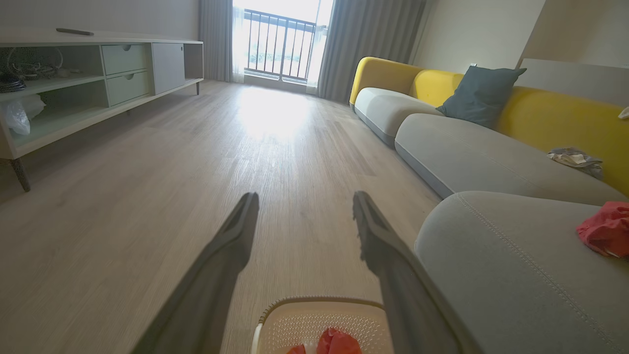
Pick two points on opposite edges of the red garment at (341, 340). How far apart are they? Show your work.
Physical size ~ 8.0 cm
Edges: (319, 340), (357, 340)
Size in pixels = 357 - 319 = 38 px
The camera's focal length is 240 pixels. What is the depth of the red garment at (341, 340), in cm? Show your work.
Distance from the camera = focal length * physical size / size in pixels = 240 * 8.0 / 38 = 50.5 cm
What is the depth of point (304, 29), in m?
3.338
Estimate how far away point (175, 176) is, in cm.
106.3
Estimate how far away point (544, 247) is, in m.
0.433
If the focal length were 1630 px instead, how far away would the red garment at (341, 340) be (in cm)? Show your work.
Distance from the camera = focal length * physical size / size in pixels = 1630 * 8.0 / 38 = 343.2 cm
